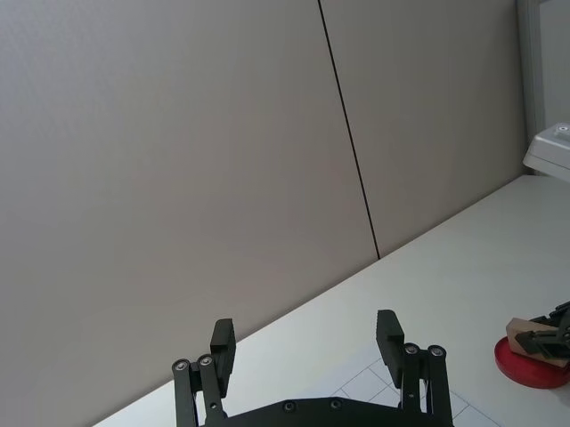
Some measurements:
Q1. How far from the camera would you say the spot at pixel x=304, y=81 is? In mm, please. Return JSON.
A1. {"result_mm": 498}

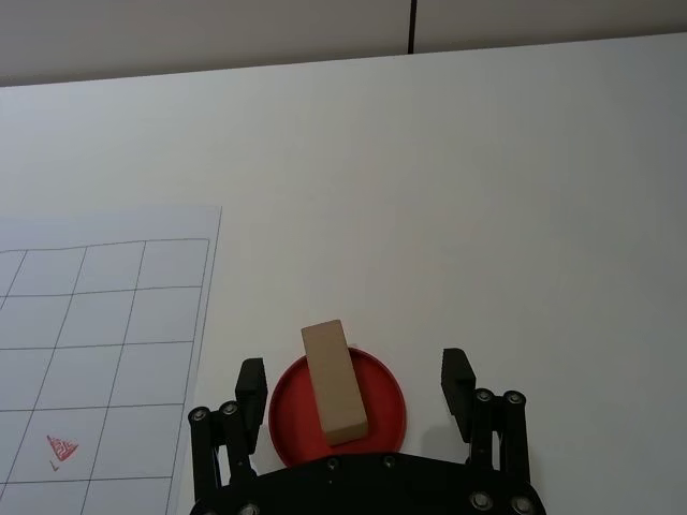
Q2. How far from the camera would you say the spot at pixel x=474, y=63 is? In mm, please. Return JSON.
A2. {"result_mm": 334}

